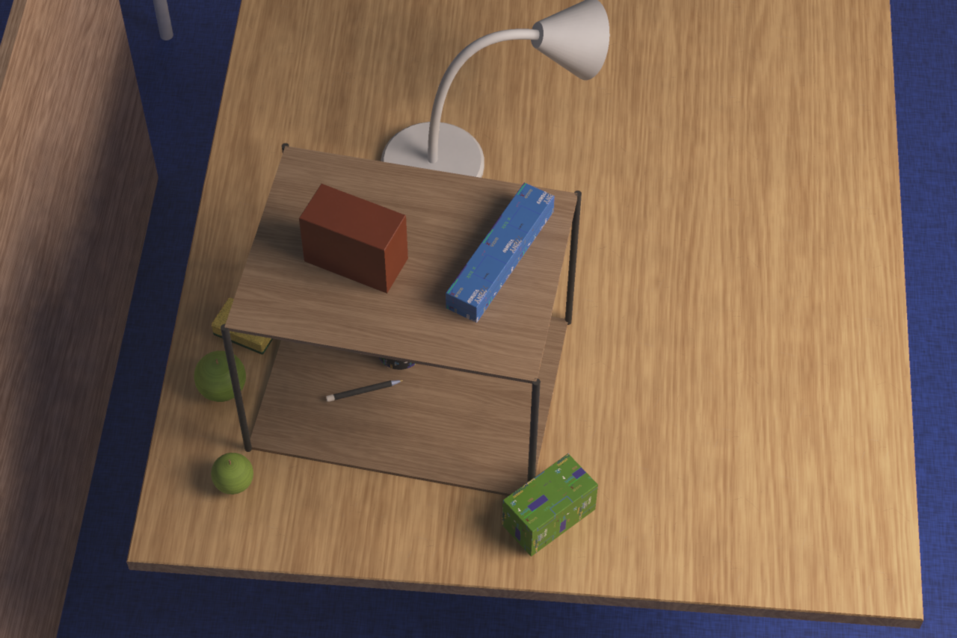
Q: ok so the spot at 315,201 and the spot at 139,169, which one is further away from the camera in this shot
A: The spot at 139,169.
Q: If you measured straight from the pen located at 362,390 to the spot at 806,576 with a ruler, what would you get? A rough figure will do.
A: Approximately 2 feet.
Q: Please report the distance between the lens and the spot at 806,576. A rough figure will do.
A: Approximately 9 feet.
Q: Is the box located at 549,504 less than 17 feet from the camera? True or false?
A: True.
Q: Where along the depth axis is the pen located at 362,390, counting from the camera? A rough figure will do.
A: Approximately 9 feet.
